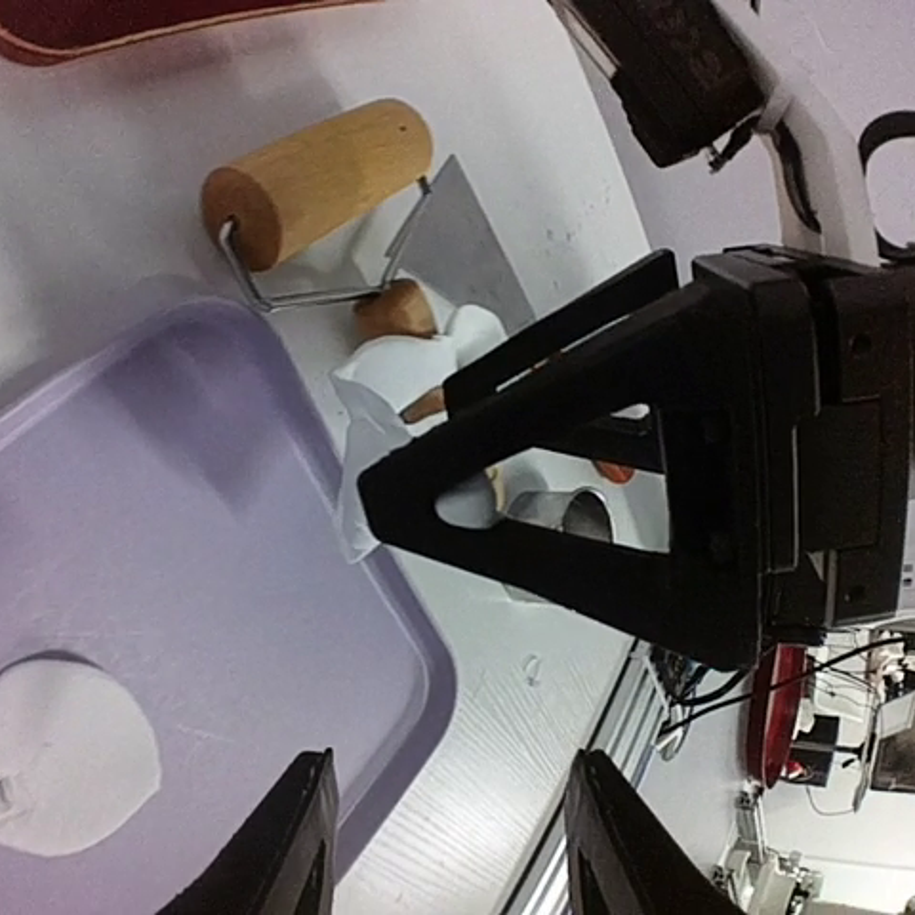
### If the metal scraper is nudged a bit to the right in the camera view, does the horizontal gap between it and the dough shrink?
no

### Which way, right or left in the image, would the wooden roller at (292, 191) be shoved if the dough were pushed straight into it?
right

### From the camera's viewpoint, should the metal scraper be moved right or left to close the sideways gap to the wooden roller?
left

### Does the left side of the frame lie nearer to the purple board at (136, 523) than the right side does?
yes

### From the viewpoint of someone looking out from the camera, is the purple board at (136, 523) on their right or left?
left

